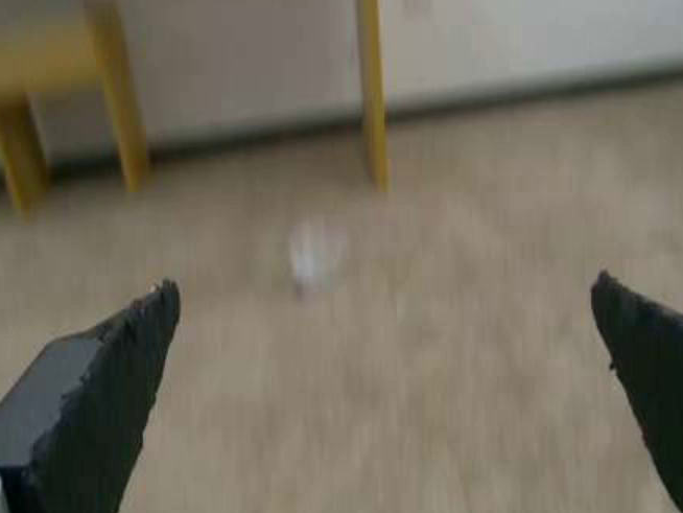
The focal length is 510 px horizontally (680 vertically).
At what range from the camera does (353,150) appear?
1.59 m

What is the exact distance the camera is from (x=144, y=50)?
1665mm

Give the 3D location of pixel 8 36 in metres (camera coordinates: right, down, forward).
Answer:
(-0.887, -0.440, 1.400)

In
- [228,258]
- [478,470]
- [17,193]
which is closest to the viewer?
[478,470]

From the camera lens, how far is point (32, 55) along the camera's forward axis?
4.656 ft

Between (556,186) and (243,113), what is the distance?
3.276ft

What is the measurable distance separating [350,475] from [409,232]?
1.905 feet

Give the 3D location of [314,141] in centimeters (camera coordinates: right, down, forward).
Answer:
(-8.5, -28.3, 170.8)

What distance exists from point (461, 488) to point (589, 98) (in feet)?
4.55

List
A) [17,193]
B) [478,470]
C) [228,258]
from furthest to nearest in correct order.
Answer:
1. [17,193]
2. [228,258]
3. [478,470]

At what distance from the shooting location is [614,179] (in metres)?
1.23

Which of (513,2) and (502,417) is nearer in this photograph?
(502,417)

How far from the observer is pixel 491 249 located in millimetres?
1060

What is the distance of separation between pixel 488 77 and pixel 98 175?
1.31 meters

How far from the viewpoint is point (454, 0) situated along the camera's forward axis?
5.329ft

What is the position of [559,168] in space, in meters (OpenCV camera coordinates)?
(0.559, -0.168, 1.311)

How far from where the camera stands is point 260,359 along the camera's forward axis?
0.87 meters

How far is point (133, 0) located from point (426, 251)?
1144 millimetres

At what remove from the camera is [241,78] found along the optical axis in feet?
5.55

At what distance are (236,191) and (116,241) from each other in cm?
33.7

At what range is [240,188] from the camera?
4.857ft

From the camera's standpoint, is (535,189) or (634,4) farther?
(634,4)
